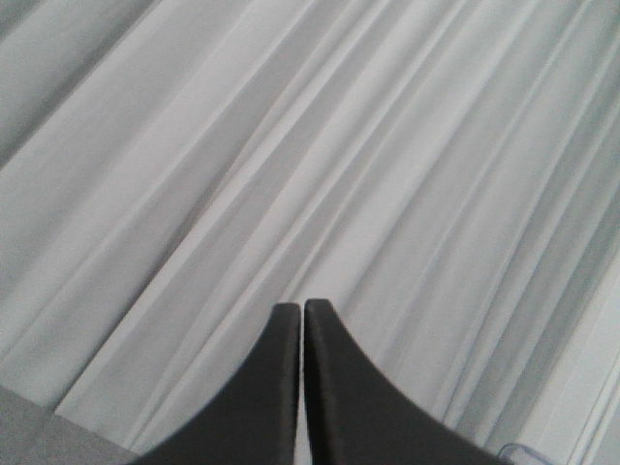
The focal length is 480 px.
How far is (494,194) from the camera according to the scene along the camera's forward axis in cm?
104.0

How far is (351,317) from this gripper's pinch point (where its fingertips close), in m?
0.849

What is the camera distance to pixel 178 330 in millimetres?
815

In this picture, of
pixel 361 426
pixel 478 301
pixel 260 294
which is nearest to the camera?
pixel 361 426

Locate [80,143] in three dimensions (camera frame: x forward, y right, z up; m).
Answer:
(0.705, -0.318, 0.106)

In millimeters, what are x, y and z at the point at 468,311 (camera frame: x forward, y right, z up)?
(1030, 362, -204)

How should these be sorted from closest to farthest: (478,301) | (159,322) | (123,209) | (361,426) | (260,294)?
(361,426) < (123,209) < (159,322) < (260,294) < (478,301)

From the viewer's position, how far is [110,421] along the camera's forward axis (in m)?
0.784

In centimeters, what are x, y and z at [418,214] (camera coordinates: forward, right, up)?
(100.1, 25.1, 0.3)

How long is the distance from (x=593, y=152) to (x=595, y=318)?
0.383m

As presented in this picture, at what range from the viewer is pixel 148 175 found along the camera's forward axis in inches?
29.51

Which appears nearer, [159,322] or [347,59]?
[159,322]

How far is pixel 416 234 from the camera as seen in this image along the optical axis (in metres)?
0.995

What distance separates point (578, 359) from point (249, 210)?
2.843ft

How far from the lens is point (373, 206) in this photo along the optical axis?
0.929m

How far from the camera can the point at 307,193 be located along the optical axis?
0.875m

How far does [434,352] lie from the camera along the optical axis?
1.018 meters

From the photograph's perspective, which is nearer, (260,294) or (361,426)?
(361,426)

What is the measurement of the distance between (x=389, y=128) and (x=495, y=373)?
613 millimetres

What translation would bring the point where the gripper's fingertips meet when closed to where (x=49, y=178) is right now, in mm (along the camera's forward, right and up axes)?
(575, -357, 84)

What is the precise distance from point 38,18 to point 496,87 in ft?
2.817

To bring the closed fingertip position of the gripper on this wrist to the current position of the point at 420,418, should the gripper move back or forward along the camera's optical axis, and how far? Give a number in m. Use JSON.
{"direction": "back", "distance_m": 0.049}

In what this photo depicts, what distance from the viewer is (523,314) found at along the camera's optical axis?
3.641ft

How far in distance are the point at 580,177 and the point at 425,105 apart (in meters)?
0.439

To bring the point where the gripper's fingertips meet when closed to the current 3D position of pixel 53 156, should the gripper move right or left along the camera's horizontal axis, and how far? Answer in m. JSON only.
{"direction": "left", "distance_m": 0.351}

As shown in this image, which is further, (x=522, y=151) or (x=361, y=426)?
(x=522, y=151)

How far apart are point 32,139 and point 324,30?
0.509m
